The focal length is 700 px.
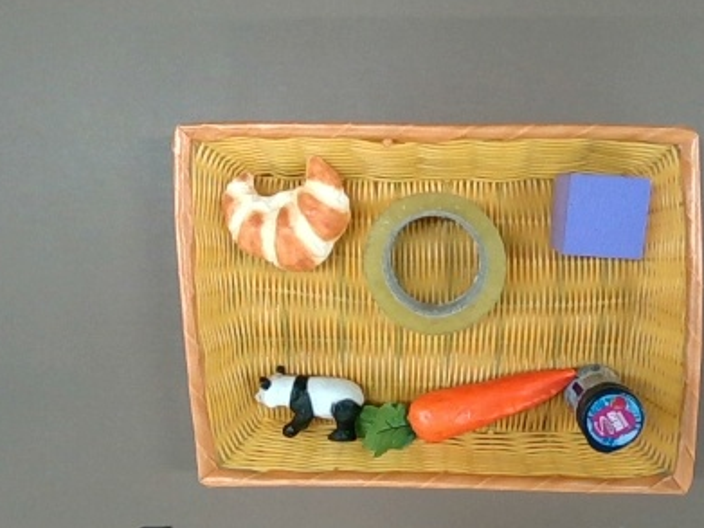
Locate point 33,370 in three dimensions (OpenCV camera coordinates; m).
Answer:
(-0.280, 0.095, 0.643)

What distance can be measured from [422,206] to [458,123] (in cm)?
8.3

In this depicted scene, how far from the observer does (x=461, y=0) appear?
0.58 metres

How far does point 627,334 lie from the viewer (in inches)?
22.30

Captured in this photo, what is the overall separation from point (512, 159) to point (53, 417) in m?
0.46

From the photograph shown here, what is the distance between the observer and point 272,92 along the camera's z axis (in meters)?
0.60

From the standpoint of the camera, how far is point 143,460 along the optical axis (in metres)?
0.64

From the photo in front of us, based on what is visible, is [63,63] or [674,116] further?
[63,63]

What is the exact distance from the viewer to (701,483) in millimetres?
575

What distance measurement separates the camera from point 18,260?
25.08 inches

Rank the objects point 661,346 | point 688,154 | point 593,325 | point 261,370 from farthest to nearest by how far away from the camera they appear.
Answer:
point 261,370 → point 593,325 → point 661,346 → point 688,154

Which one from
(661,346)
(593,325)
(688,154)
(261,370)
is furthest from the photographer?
(261,370)

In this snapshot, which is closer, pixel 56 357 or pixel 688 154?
pixel 688 154

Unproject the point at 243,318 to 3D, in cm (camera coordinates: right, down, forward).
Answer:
(-9.1, 4.7, 60.8)

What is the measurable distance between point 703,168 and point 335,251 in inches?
12.41

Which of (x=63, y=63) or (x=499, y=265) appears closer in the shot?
(x=499, y=265)

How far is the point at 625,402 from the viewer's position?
492 millimetres

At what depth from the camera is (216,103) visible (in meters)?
0.61

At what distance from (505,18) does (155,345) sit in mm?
405

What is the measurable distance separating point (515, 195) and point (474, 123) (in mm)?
69

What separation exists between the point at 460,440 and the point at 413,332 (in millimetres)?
100

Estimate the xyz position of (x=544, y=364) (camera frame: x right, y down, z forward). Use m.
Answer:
(0.165, 0.086, 0.581)

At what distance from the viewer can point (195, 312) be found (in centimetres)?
56.3
